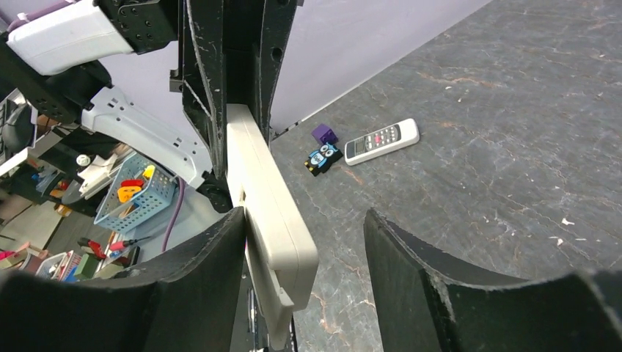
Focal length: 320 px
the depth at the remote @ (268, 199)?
~5.3 in
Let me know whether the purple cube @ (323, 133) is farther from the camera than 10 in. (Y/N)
Y
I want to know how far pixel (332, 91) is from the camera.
~32.4 in
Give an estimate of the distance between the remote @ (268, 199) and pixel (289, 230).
~0.8 in
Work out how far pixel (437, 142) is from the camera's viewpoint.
~19.8 in
